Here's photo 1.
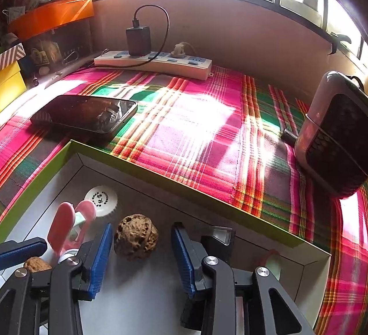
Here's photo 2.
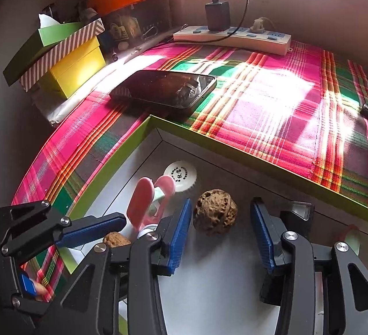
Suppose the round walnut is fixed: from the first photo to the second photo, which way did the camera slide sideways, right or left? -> Left.
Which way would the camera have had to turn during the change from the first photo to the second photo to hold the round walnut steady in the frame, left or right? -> Right.
